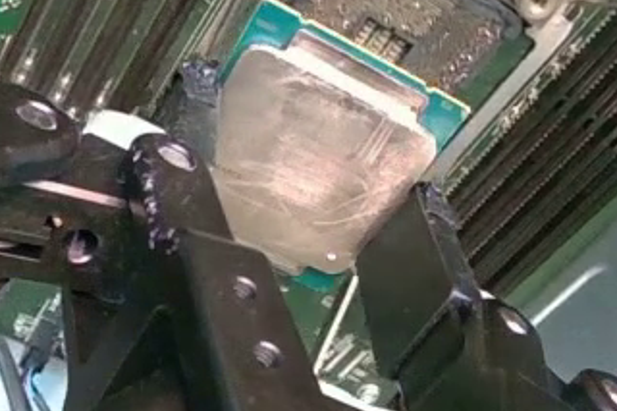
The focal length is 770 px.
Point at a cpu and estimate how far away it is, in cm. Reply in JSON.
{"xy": [324, 161], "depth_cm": 14.4}
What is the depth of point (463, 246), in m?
0.224
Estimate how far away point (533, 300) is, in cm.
23.5
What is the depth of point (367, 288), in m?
0.148
